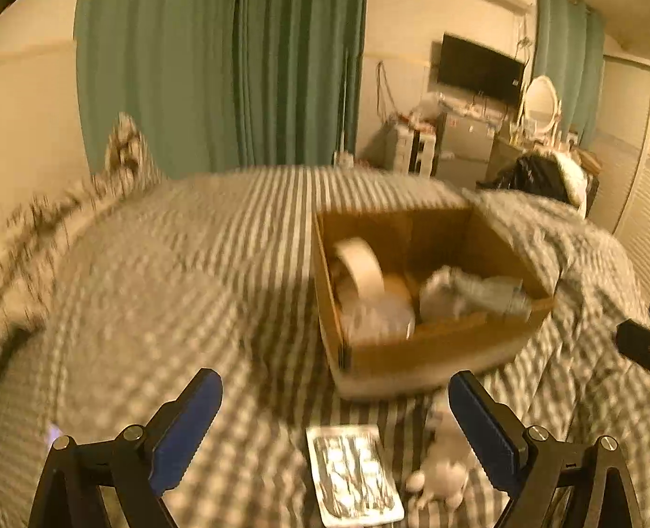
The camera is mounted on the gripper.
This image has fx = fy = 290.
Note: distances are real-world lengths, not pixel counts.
> Tell me how far it is between point x=543, y=442 and point x=502, y=363.
25.9 cm.
> From where this photo was taken, how far away is point x=543, y=442?
5.2 cm.
> does point x=502, y=363 sit closer to the lens than point x=294, y=178 does
Yes.
> In the actual world, point x=223, y=125 is how far from point x=112, y=266?
180.4 cm.
> distance from camera to point x=239, y=105?
192.6 cm.
